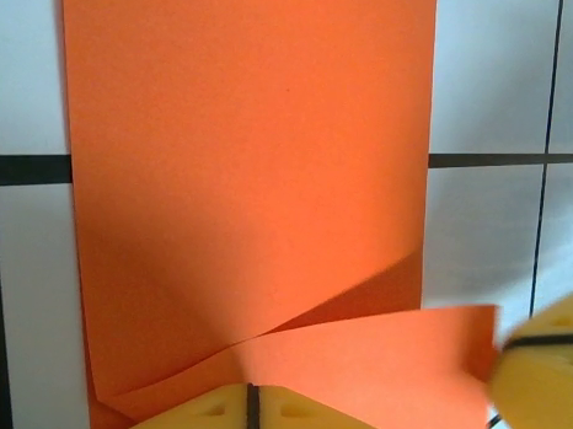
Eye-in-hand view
Let me know the depth of the point at (379, 400).
(a) 5.0 inches
(b) 1.6 inches
(c) 2.8 inches
a
Which is nearest the camera out of the point at (438, 208) and the point at (380, 167)?
(a) the point at (380, 167)
(b) the point at (438, 208)
a
6 inches — is the point at (44, 171) closer than that to the camera?
(a) Yes
(b) No
a
Checking: how far is the point at (380, 167) from the point at (305, 231) (inches)?
1.2 inches.
Compute the depth difference, the point at (455, 16) minus the point at (305, 231).
(a) 0.8 inches
(b) 1.4 inches
b
